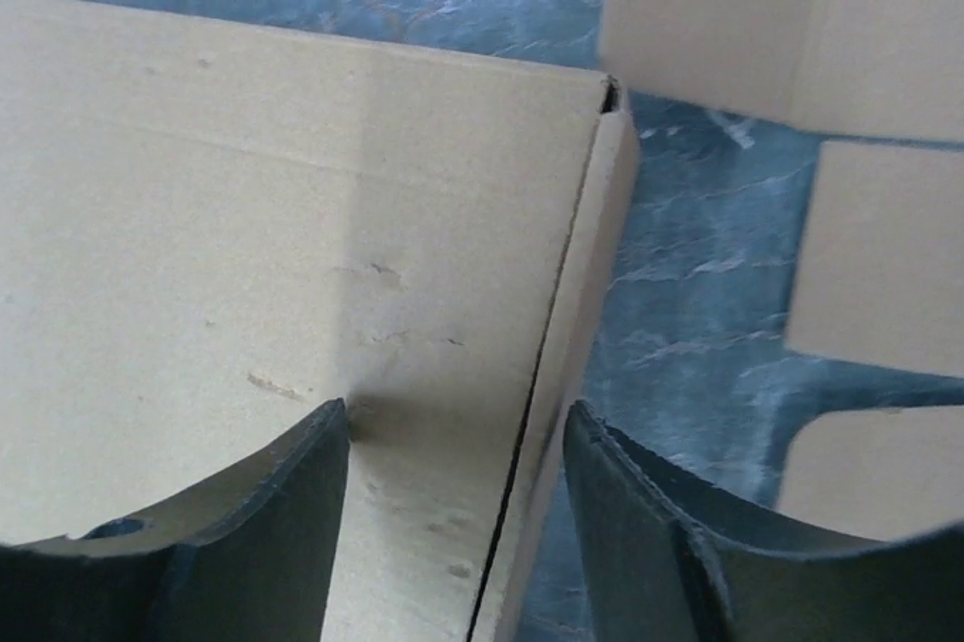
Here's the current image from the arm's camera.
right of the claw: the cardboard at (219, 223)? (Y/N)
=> N.
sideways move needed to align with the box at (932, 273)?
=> Right by 12.2 cm.
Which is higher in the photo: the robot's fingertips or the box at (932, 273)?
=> The box at (932, 273).
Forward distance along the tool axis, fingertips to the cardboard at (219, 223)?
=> About 4.2 cm.
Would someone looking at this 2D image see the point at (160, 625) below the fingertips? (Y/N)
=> Y.
